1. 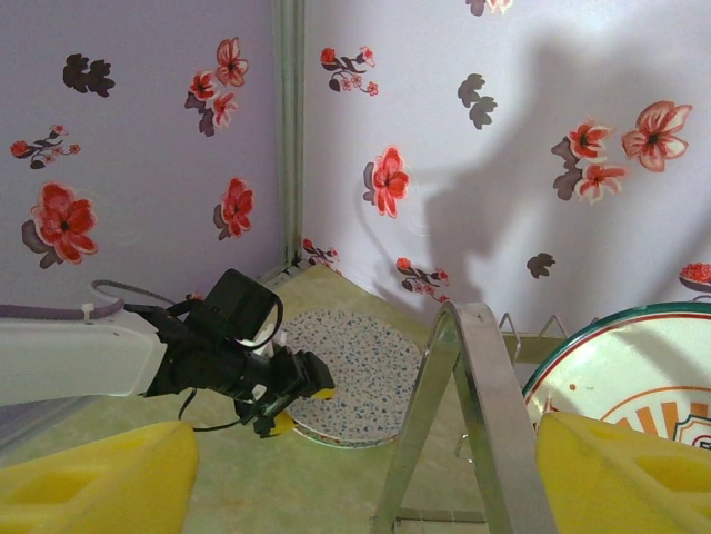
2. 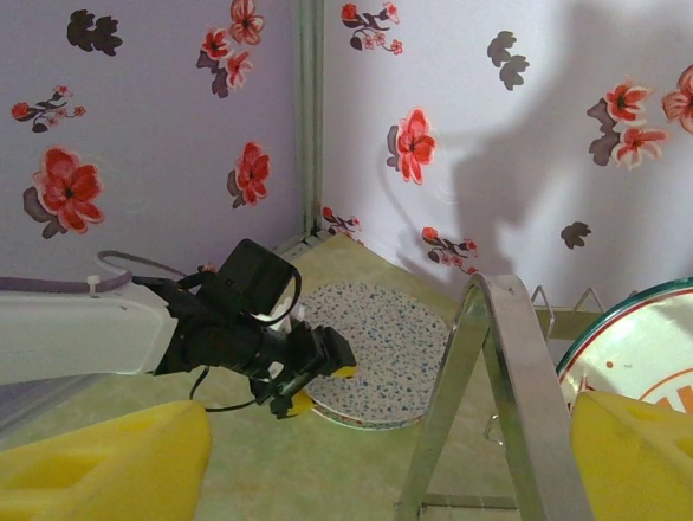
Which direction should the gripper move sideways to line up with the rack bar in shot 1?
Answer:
Right.
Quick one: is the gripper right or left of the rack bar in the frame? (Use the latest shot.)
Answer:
Left.
